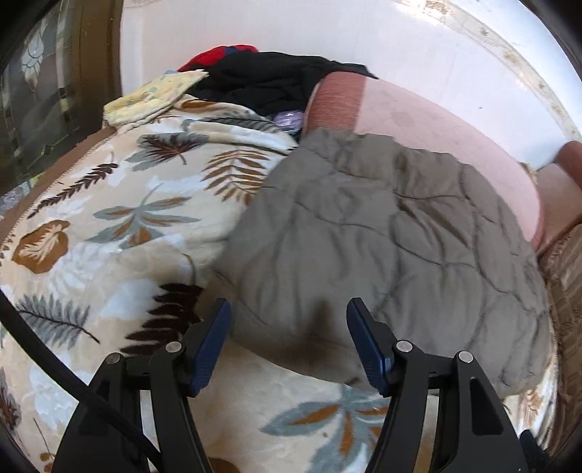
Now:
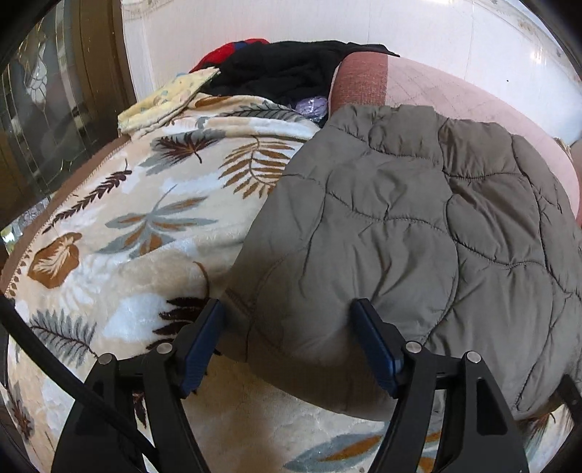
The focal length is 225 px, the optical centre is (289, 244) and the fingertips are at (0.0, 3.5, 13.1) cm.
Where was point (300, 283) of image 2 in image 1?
[274, 269]
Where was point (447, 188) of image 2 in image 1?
[394, 205]
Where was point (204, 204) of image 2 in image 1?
[188, 203]
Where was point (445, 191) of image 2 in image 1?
[392, 207]
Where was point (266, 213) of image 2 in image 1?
[247, 216]
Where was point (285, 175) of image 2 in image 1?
[263, 187]
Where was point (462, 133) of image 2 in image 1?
[414, 161]
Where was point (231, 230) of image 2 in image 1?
[214, 229]
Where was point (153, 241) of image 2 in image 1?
[141, 233]
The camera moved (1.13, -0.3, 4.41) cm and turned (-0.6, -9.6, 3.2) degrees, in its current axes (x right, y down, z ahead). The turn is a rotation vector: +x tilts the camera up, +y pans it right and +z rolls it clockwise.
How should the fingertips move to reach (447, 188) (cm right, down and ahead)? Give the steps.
Same point in image 1: (394, 205)
Lens distortion: too large to triangulate
Depth by eye ~ 13.9 cm
Right of the camera ~ 12.3 cm
Down from the camera ~ -4.3 cm
Offset = (right, down, depth) - fingertips = (12.3, -4.3, 13.9) - (0.0, 3.5, 13.1) = (12.3, -7.8, 0.8) cm
Is that point where the fingertips would close? no
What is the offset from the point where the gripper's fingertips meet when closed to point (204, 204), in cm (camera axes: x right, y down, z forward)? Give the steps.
Same point in image 1: (188, 203)
Lens distortion: too large to triangulate
Depth by eye ~ 26.4 cm
Right of the camera ~ -10.7 cm
Down from the camera ~ -5.0 cm
Offset = (right, down, depth) - fingertips = (-10.7, -5.0, 26.4) - (0.0, 3.5, 13.1) = (-10.7, -8.5, 13.3) cm
Is that point where the fingertips would close? no
